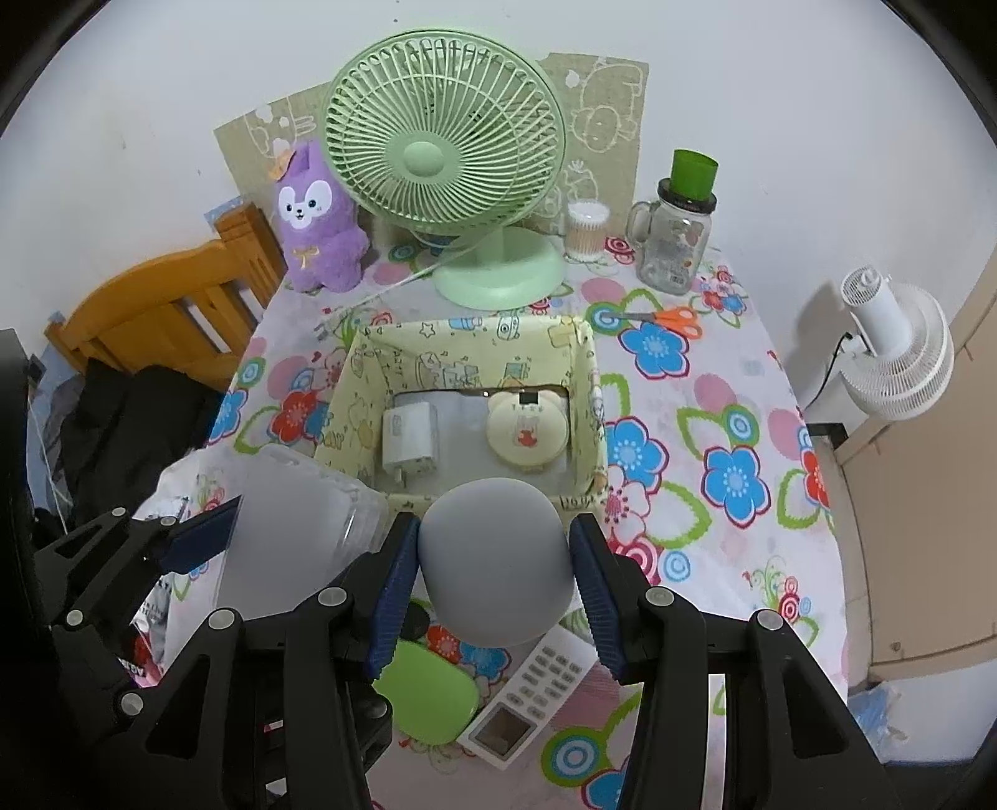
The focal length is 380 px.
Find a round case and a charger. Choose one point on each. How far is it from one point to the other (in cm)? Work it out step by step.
Round case: at (527, 433), depth ≈ 33.7 cm
Charger: at (409, 443), depth ≈ 32.1 cm
Offset across the image ≈ 10.1 cm
Depth offset = 33.7 − 32.1 = 1.6 cm
Total distance = √(offset across the image² + depth offset²) = √(10.1² + 1.6²) = 10.2 cm
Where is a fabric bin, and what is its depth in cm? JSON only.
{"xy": [467, 373], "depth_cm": 34.4}
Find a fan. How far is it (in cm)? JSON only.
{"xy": [448, 157], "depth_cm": 24.6}
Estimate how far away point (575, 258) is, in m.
0.487
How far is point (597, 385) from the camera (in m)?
0.259
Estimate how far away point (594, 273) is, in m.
0.472
